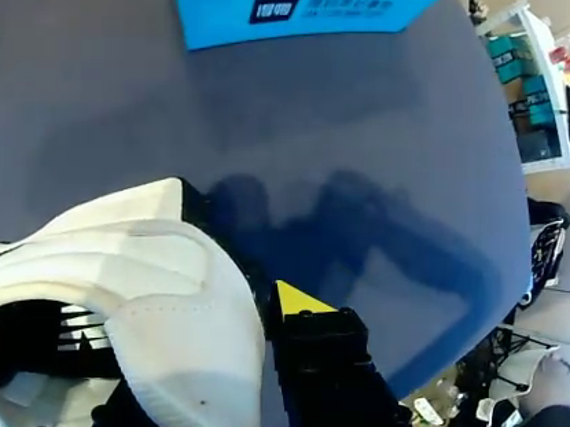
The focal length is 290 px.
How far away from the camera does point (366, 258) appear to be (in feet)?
1.296

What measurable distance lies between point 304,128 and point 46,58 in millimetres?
389

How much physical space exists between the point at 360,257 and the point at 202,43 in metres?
0.357

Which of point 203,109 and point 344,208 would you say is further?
point 344,208

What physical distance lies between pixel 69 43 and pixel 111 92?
12.0cm

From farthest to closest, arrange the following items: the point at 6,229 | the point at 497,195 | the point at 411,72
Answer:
the point at 497,195
the point at 411,72
the point at 6,229

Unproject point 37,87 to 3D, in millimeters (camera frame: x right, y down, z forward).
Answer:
(-336, -163, 259)

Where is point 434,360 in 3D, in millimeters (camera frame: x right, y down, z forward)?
(290, 286, 449)

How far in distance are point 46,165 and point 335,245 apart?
15.61 inches

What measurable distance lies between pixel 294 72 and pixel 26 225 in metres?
0.422

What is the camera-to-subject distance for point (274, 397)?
362 mm

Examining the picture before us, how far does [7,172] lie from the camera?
0.252 m

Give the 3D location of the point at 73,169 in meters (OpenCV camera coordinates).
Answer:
(-0.259, -0.047, 0.284)

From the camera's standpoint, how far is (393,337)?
0.416 metres

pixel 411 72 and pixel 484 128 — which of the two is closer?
pixel 411 72

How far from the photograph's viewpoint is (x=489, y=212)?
48.2cm

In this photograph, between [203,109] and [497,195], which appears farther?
[497,195]

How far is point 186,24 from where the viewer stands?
0.863 ft

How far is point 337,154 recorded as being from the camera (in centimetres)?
37.9

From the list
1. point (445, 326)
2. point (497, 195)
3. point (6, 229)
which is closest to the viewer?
point (6, 229)

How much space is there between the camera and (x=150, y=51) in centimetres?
30.5

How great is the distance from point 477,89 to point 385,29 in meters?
0.261

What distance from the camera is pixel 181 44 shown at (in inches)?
12.48
